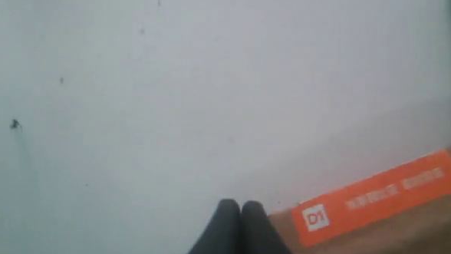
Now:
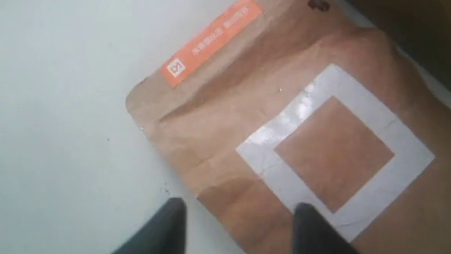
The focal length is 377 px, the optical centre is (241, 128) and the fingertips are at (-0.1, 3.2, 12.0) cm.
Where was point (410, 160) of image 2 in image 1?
out of view
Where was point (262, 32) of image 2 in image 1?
out of view
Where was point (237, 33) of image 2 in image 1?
[418, 204]
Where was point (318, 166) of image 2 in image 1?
out of view
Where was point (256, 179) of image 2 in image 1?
out of view
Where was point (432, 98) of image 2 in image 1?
out of view
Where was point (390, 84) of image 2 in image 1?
out of view
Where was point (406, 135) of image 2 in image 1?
out of view
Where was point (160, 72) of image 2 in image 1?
[292, 214]
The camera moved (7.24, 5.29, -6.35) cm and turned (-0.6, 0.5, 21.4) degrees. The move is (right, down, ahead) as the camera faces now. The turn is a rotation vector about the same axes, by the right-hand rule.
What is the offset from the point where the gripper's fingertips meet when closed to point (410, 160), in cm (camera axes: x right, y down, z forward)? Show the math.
Same point in image 1: out of view, so can't triangulate
Depth ≈ 17.2 cm
Right of the camera = (x - centre x) * depth / focal length = (410 - 241) * 17.2 / 377 = 7.7 cm
Down from the camera = (y - centre y) * depth / focal length = (160 - 128) * 17.2 / 377 = 1.5 cm
From the fingertips = (right, down, depth) - fingertips = (7.7, 1.5, 17.2) - (-0.1, 3.2, 12.0) = (7.8, -1.7, 5.2) cm
If I closed now, would that point be between the fingertips? no
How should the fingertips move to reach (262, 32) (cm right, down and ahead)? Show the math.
Same point in image 1: out of view, so can't triangulate
Depth ≈ 20.3 cm
Right of the camera = (x - centre x) * depth / focal length = (262 - 241) * 20.3 / 377 = 1.1 cm
Down from the camera = (y - centre y) * depth / focal length = (32 - 128) * 20.3 / 377 = -5.2 cm
From the fingertips = (right, down, depth) - fingertips = (1.1, -5.2, 20.3) - (-0.1, 3.2, 12.0) = (1.2, -8.4, 8.3) cm
If I closed now, would that point be between the fingertips? no
